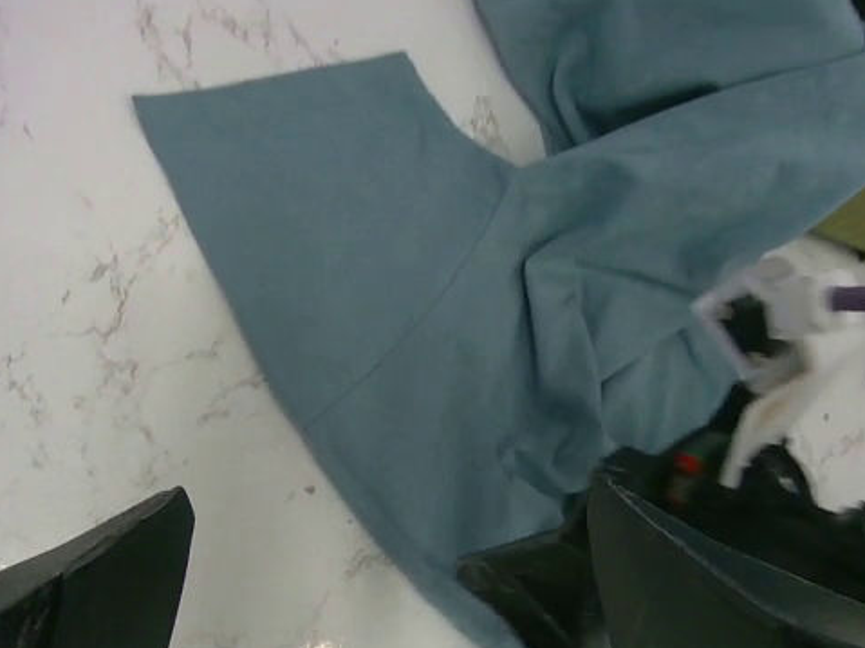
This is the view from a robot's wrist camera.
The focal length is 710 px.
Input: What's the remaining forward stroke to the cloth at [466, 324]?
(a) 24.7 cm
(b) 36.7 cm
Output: a
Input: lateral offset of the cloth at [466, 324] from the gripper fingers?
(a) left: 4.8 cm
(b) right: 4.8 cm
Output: b
